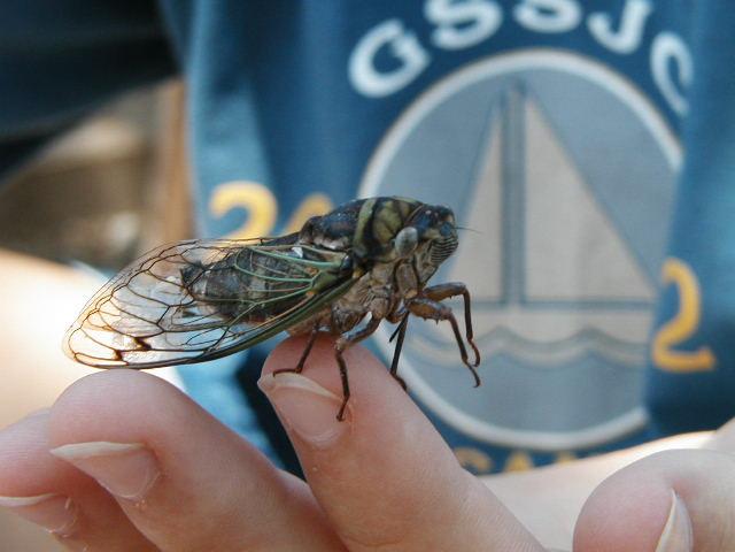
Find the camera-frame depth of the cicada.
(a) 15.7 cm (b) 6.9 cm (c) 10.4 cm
(a)
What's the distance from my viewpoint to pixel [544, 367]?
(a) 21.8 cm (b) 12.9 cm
(a)
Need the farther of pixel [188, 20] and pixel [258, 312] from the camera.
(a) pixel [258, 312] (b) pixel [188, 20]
(b)
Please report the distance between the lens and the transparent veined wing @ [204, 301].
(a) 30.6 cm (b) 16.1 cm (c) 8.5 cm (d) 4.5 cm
(b)
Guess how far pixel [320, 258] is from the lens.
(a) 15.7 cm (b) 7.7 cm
(a)
